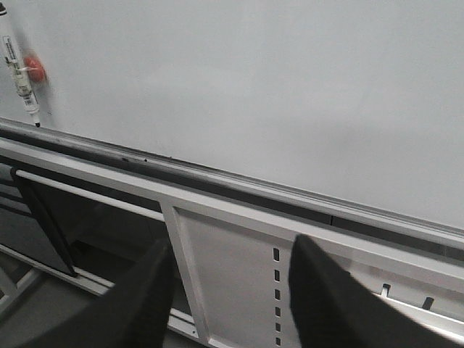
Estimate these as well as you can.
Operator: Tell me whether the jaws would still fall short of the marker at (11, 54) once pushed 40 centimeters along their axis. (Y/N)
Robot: N
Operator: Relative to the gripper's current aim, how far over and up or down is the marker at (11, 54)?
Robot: left by 22.9 centimeters and up by 5.0 centimeters
